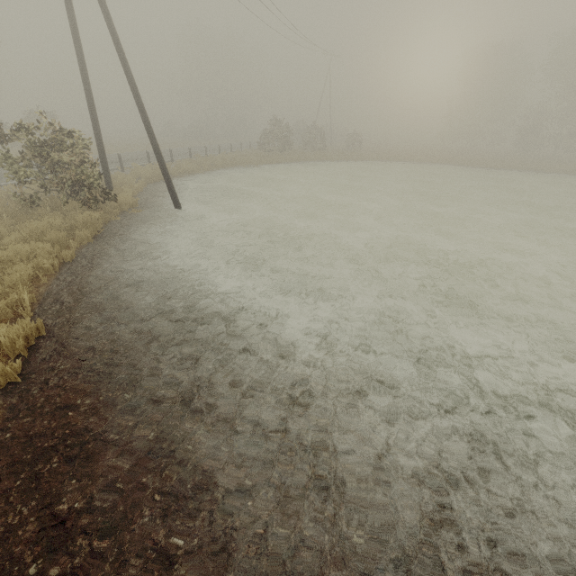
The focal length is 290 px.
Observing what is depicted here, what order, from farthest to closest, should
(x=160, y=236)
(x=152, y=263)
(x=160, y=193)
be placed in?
(x=160, y=193) > (x=160, y=236) > (x=152, y=263)

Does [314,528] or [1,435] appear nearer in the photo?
[314,528]

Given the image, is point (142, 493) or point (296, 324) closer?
point (142, 493)

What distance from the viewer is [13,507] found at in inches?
106

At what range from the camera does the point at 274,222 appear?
11352 mm

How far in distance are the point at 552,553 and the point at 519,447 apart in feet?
3.62

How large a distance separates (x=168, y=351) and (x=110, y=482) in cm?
198

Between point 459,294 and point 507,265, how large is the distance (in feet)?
10.3

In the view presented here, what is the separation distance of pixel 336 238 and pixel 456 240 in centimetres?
451

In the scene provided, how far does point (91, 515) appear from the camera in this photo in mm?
2676

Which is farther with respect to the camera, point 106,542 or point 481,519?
point 481,519

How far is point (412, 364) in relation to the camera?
15.5 feet

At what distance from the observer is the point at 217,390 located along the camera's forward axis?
4023 millimetres

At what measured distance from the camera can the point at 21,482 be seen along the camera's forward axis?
113 inches

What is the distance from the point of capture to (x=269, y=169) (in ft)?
78.9

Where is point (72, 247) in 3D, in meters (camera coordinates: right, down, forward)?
(-6.03, -1.12, 8.06)

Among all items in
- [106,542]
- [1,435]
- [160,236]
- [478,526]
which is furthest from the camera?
[160,236]

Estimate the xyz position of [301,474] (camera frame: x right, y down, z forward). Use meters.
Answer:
(0.15, 2.01, 3.09)

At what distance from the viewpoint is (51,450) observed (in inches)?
125

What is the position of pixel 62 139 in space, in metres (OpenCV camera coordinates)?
(-7.27, -4.80, 9.28)

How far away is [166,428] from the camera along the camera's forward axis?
347cm
